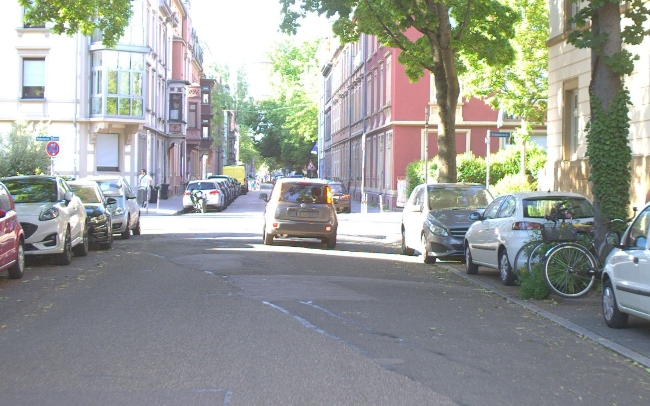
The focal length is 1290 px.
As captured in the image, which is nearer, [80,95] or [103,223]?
[103,223]

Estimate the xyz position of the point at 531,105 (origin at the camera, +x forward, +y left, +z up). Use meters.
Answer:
(49.40, -7.92, 3.70)

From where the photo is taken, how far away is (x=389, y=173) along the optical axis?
6644 centimetres

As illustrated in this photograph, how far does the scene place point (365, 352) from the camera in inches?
442

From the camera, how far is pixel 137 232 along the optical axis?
31748 millimetres

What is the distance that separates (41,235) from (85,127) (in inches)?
1569

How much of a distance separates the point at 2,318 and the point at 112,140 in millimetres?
47574

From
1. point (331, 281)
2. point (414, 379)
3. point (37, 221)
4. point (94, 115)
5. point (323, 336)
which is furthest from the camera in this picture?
point (94, 115)

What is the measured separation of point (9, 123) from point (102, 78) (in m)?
4.86

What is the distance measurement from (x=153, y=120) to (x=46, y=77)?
536cm

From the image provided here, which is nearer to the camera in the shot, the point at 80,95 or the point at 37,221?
the point at 37,221

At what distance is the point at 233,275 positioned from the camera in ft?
61.7

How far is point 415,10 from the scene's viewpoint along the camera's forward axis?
31687 millimetres

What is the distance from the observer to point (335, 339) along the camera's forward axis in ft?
39.5

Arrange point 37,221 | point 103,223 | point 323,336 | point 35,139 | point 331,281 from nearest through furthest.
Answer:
point 323,336
point 331,281
point 37,221
point 103,223
point 35,139

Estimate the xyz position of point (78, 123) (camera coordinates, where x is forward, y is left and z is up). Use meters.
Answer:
(60.09, 11.47, 3.67)

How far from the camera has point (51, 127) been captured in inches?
2151

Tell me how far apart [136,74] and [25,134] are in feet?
32.6

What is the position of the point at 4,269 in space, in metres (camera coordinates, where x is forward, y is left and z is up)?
(16.91, 4.19, -0.87)

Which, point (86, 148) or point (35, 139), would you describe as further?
point (86, 148)

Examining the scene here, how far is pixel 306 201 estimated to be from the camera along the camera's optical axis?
28.2m

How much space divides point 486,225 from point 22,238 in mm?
7918

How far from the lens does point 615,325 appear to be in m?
14.6
